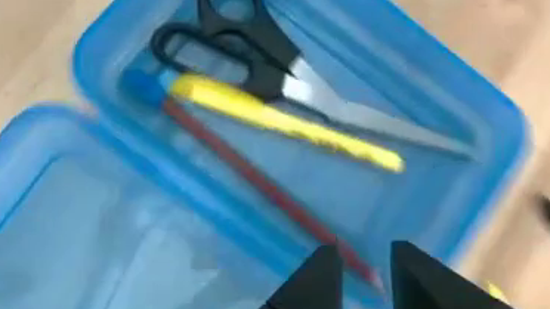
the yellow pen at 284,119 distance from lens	263 millimetres.
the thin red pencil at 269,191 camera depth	268 millimetres.
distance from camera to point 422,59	273 millimetres.
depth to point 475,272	270 millimetres.
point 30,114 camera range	243 millimetres.
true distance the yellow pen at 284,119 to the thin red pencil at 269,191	41 millimetres.
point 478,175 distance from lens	273 millimetres.
